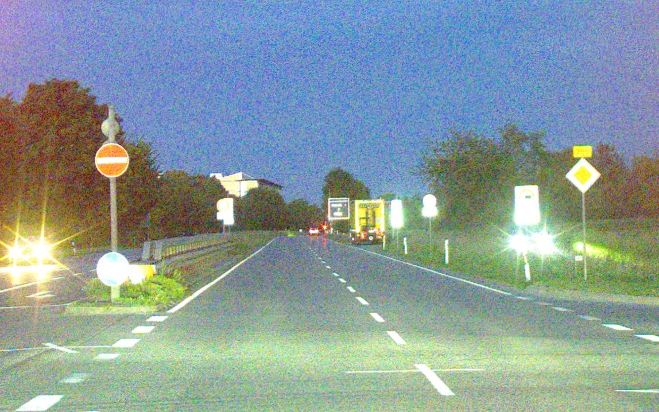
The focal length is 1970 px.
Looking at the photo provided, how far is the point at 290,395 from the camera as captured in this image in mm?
17893

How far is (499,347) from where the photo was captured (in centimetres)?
2513

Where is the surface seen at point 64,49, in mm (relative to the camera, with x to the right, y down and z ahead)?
(-4670, -2739, 34633)

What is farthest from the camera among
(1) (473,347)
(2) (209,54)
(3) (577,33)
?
(3) (577,33)

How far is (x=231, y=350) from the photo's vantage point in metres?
24.4

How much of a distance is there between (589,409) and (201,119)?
19059mm

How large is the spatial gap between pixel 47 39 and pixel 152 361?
44.5ft

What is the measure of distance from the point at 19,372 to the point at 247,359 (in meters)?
3.00

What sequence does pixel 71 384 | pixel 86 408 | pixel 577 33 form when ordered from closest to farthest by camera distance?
pixel 86 408 → pixel 71 384 → pixel 577 33

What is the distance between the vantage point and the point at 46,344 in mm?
25906

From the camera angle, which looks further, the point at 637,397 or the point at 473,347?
the point at 473,347

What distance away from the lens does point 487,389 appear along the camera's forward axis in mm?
18686

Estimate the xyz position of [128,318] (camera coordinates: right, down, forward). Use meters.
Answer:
(-3.20, 1.78, 31.31)

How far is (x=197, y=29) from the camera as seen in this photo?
35188mm

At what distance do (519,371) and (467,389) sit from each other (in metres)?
2.50

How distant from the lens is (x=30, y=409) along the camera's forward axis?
1645 cm

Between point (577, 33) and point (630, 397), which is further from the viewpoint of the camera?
point (577, 33)

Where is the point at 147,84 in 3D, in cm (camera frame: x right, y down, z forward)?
(-323, -215, 3502)

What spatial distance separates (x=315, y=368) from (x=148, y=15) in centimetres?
1509

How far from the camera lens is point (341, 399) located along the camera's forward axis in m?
17.5

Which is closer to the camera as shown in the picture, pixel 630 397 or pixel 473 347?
pixel 630 397

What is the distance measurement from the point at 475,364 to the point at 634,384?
2.86 metres

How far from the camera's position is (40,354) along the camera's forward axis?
23.5 metres
